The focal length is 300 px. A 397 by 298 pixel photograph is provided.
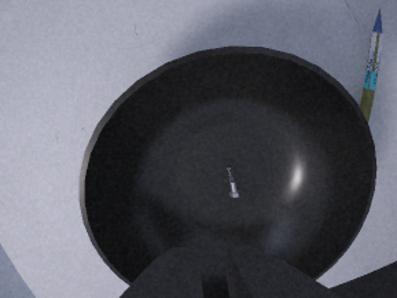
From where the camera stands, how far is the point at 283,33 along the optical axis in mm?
173

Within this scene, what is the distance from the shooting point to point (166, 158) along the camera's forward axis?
7.58 inches

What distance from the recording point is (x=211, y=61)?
0.452 ft

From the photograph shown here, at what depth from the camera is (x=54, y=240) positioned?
219mm

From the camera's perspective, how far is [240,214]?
0.692ft

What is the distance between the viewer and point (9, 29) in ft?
0.527

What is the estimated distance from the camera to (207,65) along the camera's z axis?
5.67 inches

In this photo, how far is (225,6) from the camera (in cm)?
16.5

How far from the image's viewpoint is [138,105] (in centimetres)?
15.2
